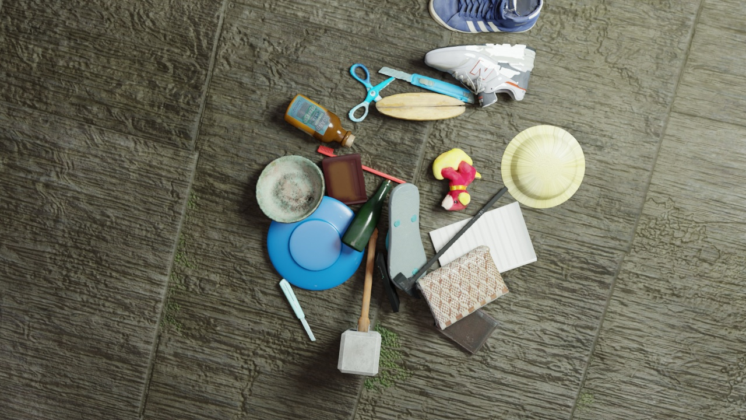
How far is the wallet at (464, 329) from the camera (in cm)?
123.5
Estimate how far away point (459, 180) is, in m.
1.150
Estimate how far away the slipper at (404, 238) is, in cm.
117.7
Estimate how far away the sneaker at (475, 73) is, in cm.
113.7
